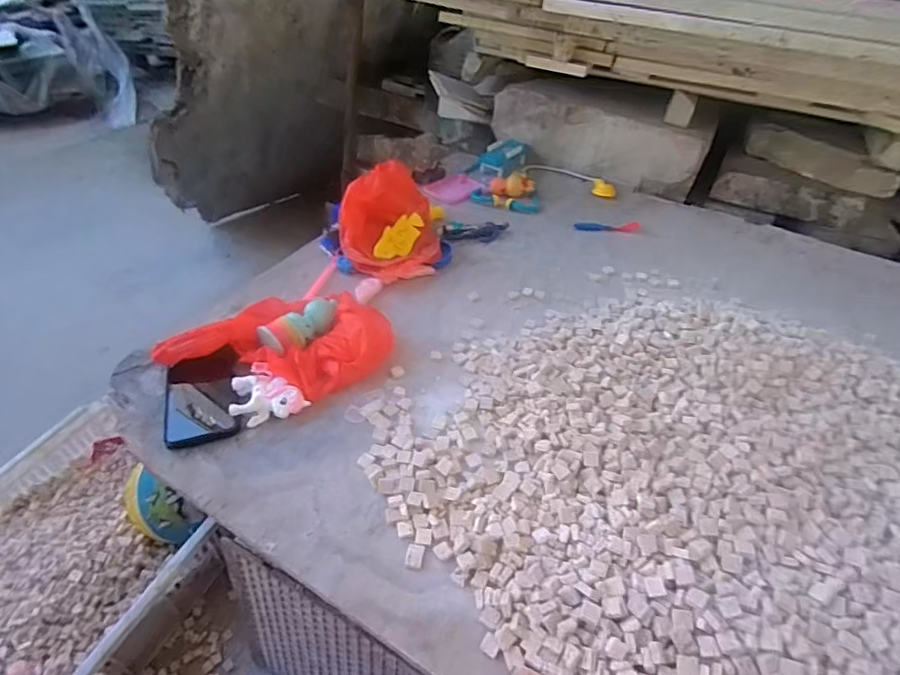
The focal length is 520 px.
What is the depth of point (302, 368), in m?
0.656
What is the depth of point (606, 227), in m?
0.972
